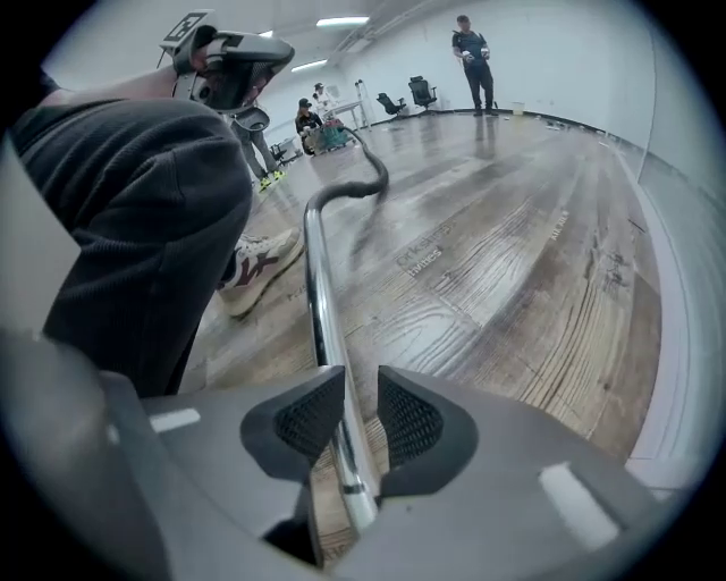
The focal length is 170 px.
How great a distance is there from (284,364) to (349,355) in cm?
12.0

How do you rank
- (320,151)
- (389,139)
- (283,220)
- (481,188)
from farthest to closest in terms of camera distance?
(320,151)
(389,139)
(283,220)
(481,188)

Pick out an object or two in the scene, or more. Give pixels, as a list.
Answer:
- metal wand (321, 306)

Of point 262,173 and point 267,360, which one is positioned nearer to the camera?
point 267,360

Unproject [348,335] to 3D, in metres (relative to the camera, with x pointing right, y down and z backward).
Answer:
(-0.023, 0.080, -0.258)

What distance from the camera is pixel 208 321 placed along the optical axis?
1.369 feet

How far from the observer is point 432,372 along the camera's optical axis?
187 mm

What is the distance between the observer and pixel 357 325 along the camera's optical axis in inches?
10.42

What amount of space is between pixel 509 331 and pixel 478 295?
0.225ft

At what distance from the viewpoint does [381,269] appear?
32.3 centimetres

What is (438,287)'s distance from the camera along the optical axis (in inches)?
10.16

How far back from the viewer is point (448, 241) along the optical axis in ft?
1.022

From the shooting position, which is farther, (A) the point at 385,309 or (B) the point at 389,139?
(B) the point at 389,139

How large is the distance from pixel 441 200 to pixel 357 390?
0.473m

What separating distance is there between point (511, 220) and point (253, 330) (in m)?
0.607

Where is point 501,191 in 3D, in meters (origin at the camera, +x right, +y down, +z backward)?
(0.379, -0.255, -0.359)

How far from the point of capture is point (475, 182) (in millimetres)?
423

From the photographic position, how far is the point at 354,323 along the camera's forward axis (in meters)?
0.267
